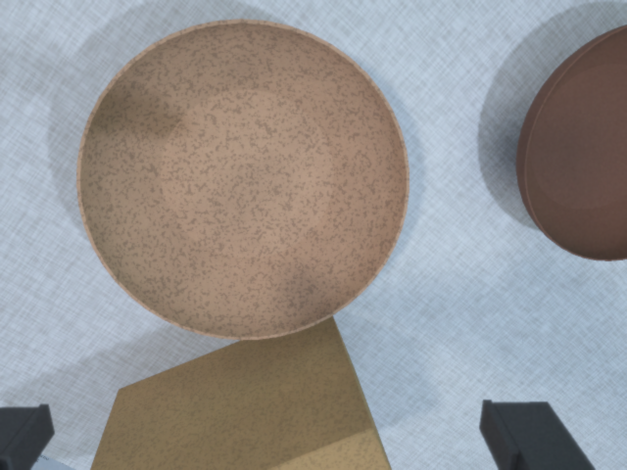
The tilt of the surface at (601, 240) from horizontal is 55°.
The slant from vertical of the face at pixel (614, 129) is 90°.
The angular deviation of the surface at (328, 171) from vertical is 89°.
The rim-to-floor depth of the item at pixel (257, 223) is 4.3 cm.
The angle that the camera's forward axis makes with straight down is 22°.
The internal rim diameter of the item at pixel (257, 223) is 17.4 cm.
